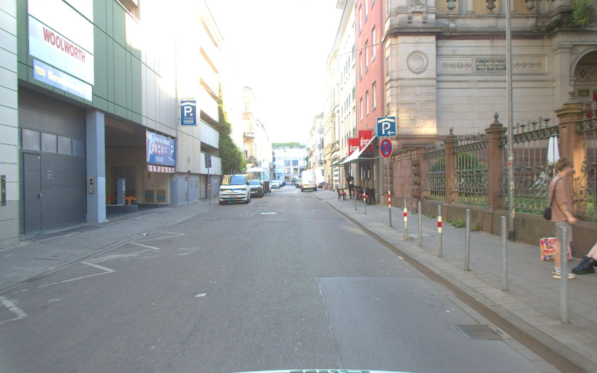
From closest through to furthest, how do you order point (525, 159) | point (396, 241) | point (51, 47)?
point (525, 159)
point (396, 241)
point (51, 47)

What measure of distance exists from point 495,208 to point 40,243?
11.1 m

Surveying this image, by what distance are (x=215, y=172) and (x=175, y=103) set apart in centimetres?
1533

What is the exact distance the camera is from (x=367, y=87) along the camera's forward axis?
102 ft

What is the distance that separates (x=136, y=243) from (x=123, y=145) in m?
18.9

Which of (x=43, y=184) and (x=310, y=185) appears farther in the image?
(x=310, y=185)

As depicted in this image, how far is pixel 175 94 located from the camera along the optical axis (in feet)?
99.5

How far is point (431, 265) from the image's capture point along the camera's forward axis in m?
8.63

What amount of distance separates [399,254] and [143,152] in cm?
2347

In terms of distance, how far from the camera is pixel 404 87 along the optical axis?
24.2 metres

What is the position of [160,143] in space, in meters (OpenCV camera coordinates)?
(-7.64, -2.03, 26.78)

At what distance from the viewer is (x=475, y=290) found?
21.7 feet

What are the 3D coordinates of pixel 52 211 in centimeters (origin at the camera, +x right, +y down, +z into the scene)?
(-775, 83, 1551)

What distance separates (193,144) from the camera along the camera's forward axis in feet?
115

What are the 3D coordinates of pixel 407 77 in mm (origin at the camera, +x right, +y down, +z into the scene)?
(5040, -4875, 24233)

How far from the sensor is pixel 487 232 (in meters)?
12.1

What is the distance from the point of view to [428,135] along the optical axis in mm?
24259

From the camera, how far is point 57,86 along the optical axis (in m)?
14.9

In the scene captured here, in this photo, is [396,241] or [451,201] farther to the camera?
[451,201]

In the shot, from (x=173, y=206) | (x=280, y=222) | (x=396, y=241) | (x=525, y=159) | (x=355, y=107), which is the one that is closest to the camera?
(x=525, y=159)

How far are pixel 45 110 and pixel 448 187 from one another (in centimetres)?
1259

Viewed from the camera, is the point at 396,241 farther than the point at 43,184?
No

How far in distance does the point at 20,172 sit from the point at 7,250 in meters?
2.07
